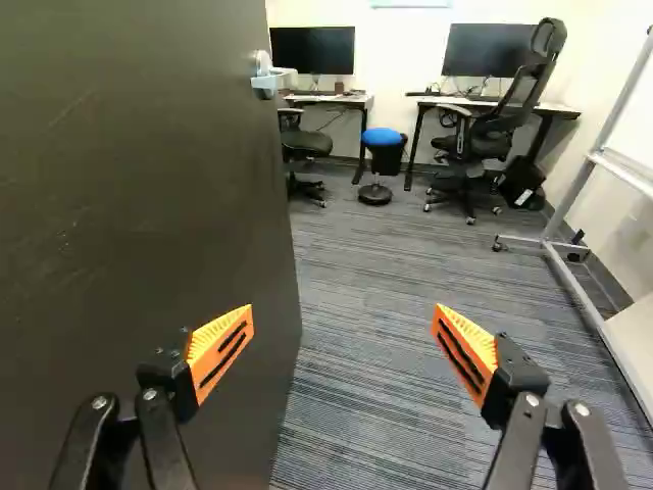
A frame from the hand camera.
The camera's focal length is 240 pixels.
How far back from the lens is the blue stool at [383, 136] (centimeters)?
approximately 184.2 centimeters
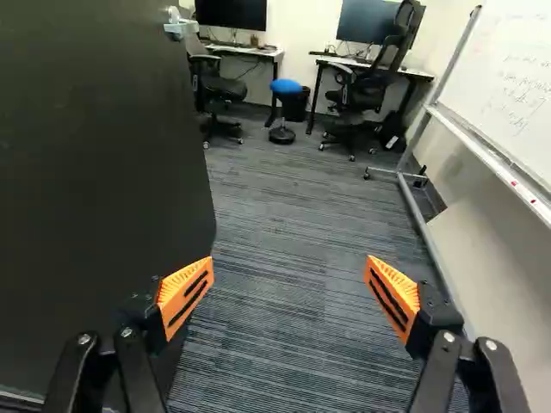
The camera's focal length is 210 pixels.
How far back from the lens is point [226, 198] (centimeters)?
approximately 156.1 centimeters
